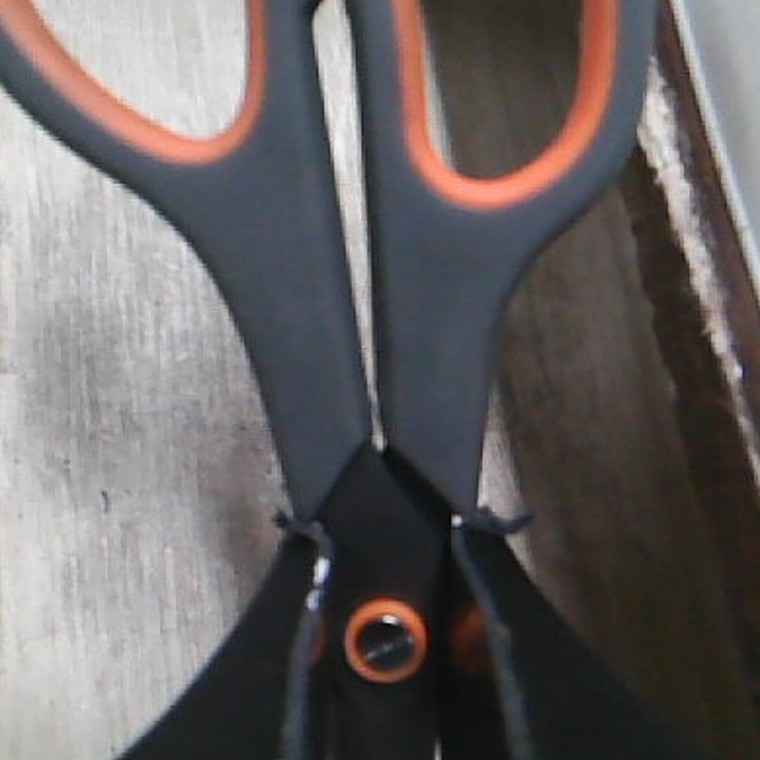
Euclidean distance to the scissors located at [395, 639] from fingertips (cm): 1.0
